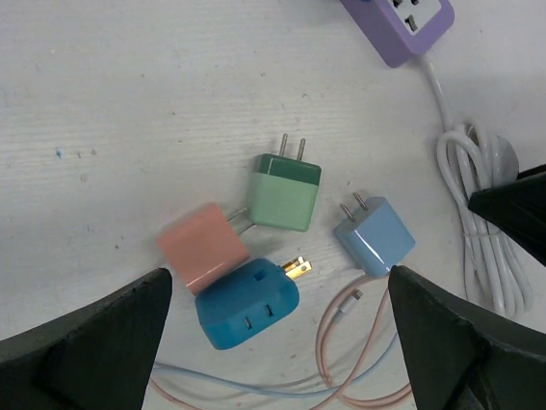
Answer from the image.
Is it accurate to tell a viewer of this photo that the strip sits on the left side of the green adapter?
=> no
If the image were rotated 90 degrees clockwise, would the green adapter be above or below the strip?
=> above
